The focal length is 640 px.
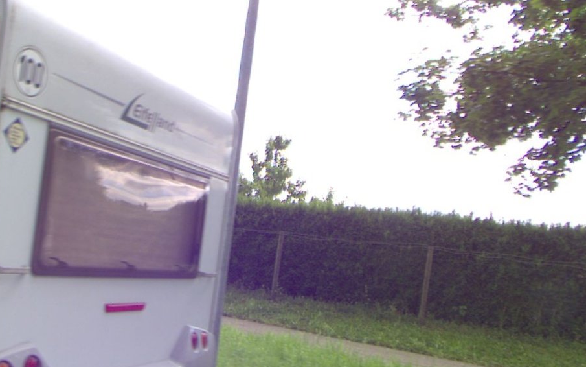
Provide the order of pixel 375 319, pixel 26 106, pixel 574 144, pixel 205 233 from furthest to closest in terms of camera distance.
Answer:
pixel 375 319, pixel 574 144, pixel 205 233, pixel 26 106

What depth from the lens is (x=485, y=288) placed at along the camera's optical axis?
13577mm

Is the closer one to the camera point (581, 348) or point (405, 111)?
point (405, 111)

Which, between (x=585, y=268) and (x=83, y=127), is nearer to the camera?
(x=83, y=127)

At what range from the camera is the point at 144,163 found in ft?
10.8

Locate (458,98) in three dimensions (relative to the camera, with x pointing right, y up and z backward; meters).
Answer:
(1.38, 0.69, -5.88)

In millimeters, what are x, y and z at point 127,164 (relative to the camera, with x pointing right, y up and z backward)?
(-837, 98, -3177)

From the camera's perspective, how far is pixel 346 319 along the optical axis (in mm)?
13496

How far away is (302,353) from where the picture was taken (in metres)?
6.84

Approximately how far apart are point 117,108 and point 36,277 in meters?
0.88

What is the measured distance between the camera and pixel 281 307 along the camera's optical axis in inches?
550

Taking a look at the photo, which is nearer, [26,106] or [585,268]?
[26,106]

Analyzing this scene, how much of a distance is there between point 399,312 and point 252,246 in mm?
3660

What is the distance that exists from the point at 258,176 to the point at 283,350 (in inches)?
546

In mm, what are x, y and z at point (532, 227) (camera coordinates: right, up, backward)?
(4621, -859, -13523)

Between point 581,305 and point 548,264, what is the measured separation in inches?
35.8

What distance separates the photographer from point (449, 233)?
13.9m

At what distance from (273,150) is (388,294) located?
7704mm

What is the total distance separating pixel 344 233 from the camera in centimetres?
1461

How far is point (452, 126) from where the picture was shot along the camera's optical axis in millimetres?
6526

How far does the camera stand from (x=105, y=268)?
2.94m

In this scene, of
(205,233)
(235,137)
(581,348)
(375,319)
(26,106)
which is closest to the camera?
(26,106)

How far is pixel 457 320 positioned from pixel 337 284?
2542 millimetres
